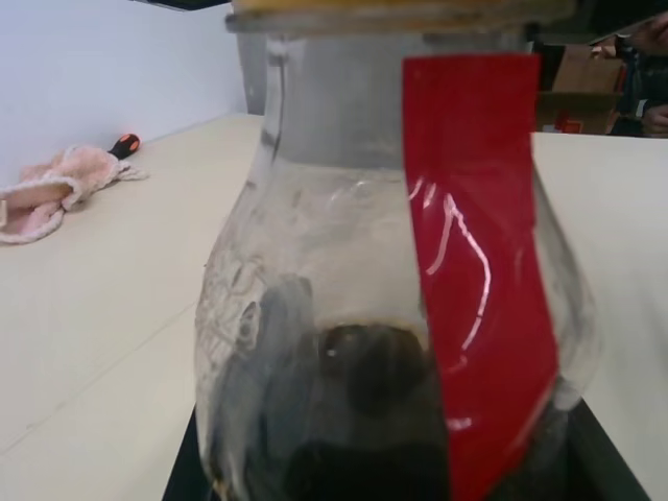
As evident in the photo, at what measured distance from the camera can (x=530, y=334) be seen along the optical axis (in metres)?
0.089

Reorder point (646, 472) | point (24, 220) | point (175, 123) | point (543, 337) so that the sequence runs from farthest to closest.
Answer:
point (175, 123) → point (24, 220) → point (646, 472) → point (543, 337)

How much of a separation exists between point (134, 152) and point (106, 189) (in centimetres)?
14.8

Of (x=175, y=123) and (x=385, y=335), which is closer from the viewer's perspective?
(x=385, y=335)

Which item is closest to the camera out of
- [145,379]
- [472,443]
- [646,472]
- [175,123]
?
[472,443]

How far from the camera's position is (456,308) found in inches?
3.77

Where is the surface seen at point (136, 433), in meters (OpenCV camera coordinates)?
(-0.099, 0.089, 0.207)

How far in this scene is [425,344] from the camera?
0.082 metres

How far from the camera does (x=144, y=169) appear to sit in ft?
1.821

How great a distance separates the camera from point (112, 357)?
0.835 ft

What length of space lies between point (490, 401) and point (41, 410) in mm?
248

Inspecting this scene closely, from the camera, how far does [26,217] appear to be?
0.411m

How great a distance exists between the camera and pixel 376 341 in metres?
0.075

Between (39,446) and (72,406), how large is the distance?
0.077ft

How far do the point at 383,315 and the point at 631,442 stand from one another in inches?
6.65

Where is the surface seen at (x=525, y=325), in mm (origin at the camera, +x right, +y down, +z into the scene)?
(43, 15, 91)

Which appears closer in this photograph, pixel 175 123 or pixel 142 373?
pixel 142 373

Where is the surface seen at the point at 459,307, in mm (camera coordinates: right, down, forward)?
(29, 12, 96)

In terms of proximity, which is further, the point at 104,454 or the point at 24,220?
the point at 24,220

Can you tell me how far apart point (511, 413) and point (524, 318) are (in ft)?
0.110

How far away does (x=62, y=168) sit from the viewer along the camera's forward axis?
0.480 metres

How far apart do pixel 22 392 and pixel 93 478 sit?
86 millimetres

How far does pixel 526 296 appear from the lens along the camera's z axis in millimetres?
106
